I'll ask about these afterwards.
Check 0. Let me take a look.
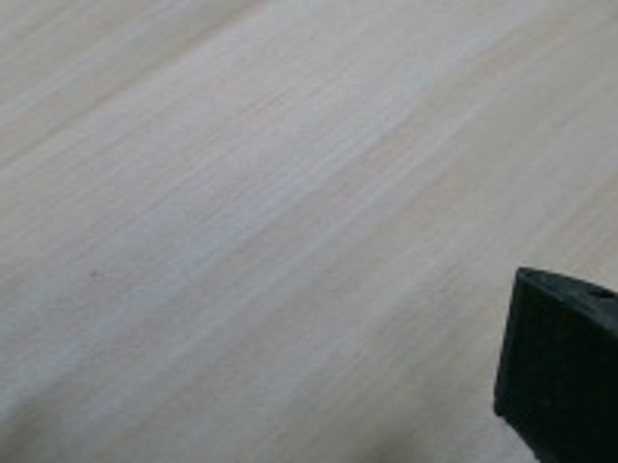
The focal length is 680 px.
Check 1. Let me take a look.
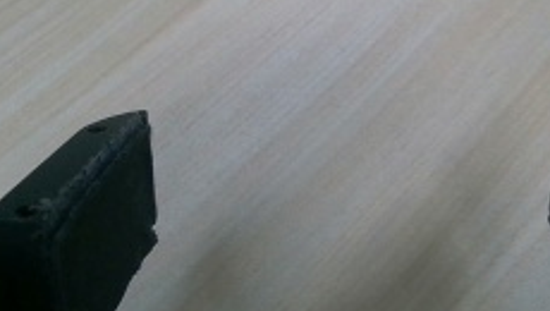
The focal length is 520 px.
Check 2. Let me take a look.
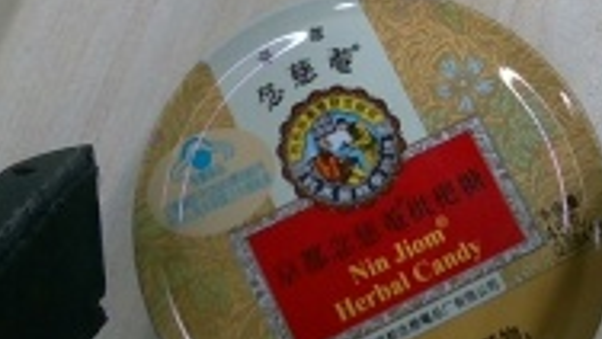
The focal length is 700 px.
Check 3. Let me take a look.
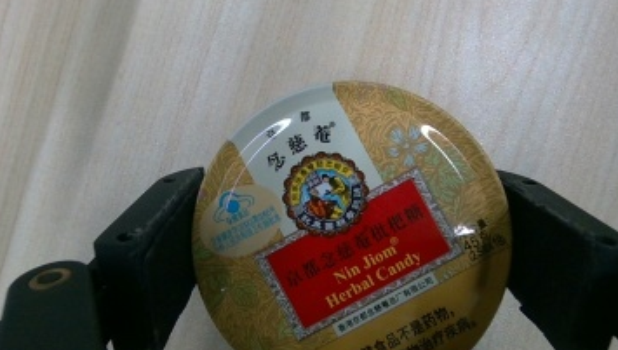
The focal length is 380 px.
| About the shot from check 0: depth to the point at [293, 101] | 15.4 cm. |
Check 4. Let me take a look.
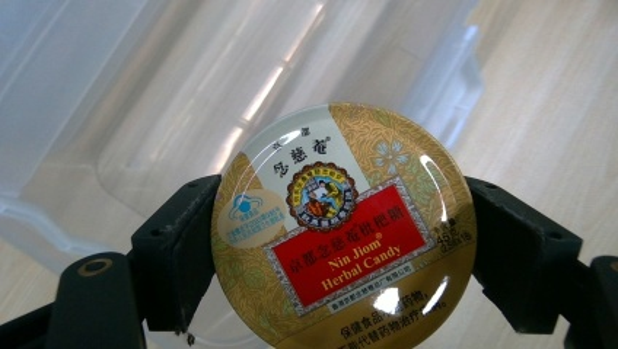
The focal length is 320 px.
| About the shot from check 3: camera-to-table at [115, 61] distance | 10.8 cm. |
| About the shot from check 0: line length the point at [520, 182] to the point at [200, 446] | 8.8 cm. |
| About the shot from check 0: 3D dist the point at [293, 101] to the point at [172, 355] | 6.6 cm. |
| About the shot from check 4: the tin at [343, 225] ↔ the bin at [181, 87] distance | 21.8 cm. |
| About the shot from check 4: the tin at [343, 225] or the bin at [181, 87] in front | The tin. |
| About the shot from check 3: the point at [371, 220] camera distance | 7.1 cm. |
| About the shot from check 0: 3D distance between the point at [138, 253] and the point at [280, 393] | 3.8 cm. |
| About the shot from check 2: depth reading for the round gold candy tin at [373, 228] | 10.0 cm. |
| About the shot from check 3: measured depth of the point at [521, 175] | 10.5 cm. |
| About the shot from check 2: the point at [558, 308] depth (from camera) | 9.9 cm. |
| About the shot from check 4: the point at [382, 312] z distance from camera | 7.8 cm. |
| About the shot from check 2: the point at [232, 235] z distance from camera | 10.1 cm. |
